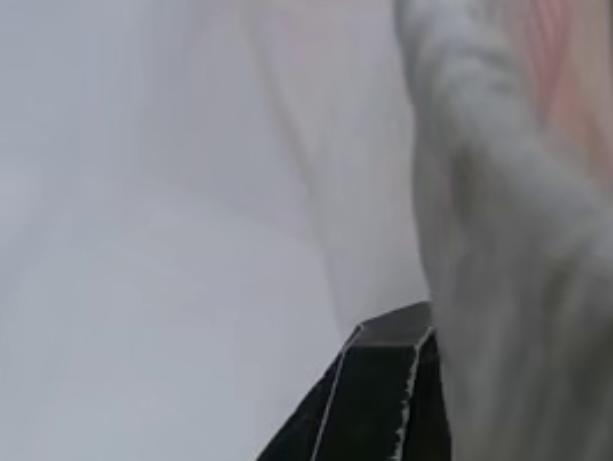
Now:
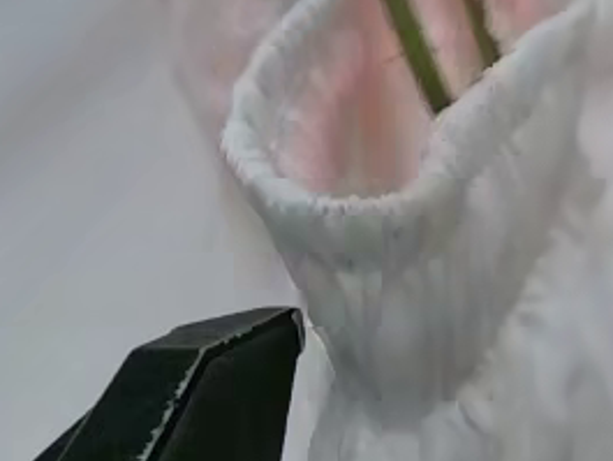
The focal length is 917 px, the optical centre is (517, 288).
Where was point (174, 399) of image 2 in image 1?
on the gripper
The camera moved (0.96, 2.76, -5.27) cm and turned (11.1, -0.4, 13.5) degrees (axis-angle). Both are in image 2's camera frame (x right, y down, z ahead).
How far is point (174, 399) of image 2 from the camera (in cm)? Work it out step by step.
Match in image 1: it moves with the camera, so can't triangulate
Depth by eye ≈ 7.1 cm
